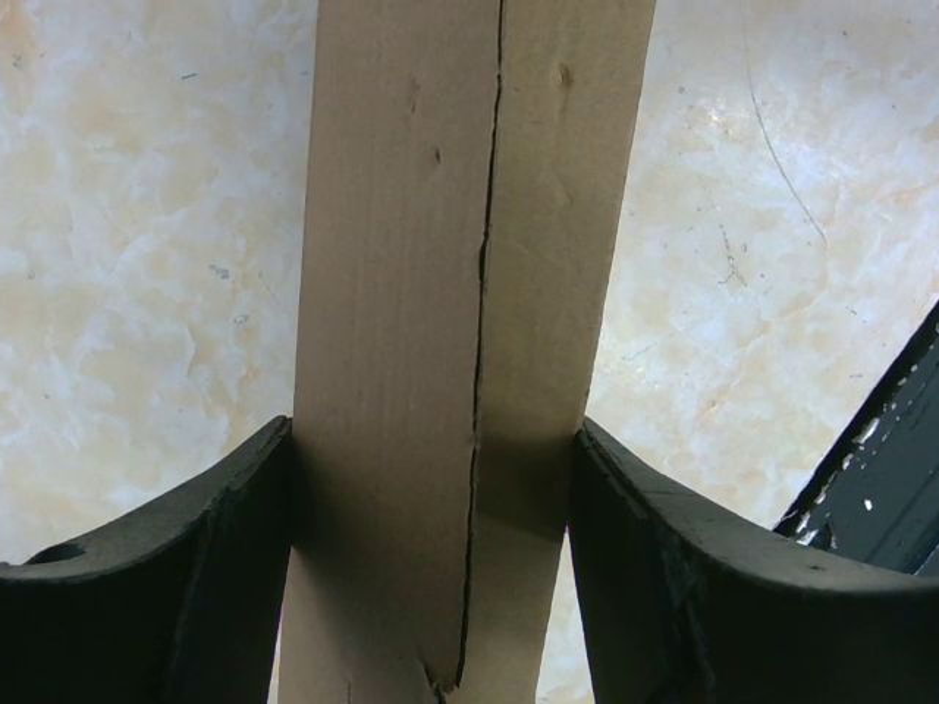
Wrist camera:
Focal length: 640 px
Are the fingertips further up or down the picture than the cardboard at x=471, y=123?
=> In the picture, the fingertips appear further down.
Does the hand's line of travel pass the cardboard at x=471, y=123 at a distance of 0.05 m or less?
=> No.
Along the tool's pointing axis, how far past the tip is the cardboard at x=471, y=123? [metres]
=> Looks like 0.008 m.
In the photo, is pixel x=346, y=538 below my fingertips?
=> Yes.
